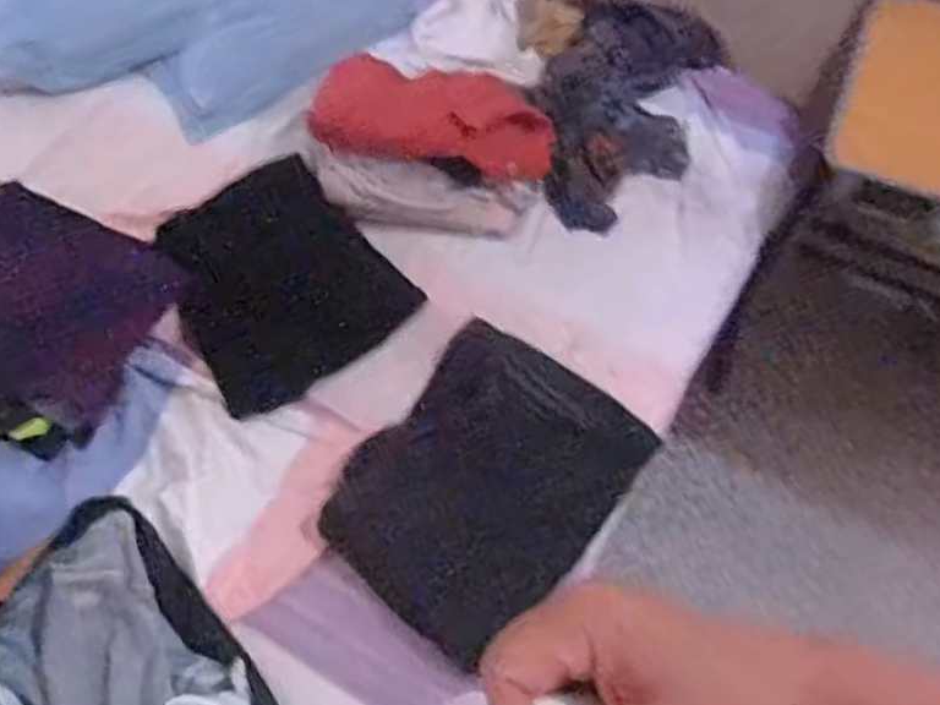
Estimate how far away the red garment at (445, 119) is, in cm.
113.6
